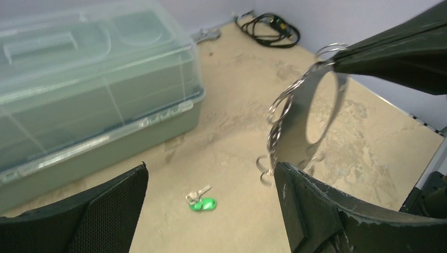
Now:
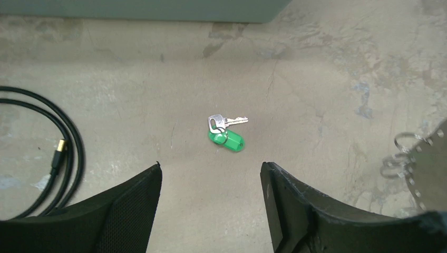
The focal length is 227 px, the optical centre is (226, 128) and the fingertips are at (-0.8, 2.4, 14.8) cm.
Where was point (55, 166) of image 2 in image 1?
out of view
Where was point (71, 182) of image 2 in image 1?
out of view
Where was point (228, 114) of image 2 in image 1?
[197, 188]
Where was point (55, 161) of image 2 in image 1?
out of view
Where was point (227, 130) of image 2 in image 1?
[200, 199]
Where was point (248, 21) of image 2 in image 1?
[184, 131]
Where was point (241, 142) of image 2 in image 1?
[213, 201]
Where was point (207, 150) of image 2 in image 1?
[194, 218]
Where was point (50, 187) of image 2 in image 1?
out of view
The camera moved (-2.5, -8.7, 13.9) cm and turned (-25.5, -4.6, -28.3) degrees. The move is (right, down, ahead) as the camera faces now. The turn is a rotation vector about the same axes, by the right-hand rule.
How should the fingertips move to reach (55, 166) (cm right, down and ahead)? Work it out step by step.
In image 1: out of view, so can't triangulate
Depth ≈ 23.7 cm
Right of the camera ≈ -18.2 cm
Down from the camera ≈ 4.1 cm
Offset = (right, down, depth) - fingertips = (-18.2, 4.1, 23.7) - (-0.8, 2.4, 14.8) = (-17.4, 1.7, 8.9) cm
Between the fingers? no
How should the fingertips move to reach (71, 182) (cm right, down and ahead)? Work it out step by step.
In image 1: out of view, so can't triangulate
Depth ≈ 25.1 cm
Right of the camera ≈ -17.4 cm
Down from the camera ≈ 6.0 cm
Offset = (right, down, depth) - fingertips = (-17.4, 6.0, 25.1) - (-0.8, 2.4, 14.8) = (-16.6, 3.6, 10.3) cm
Between the fingers? no
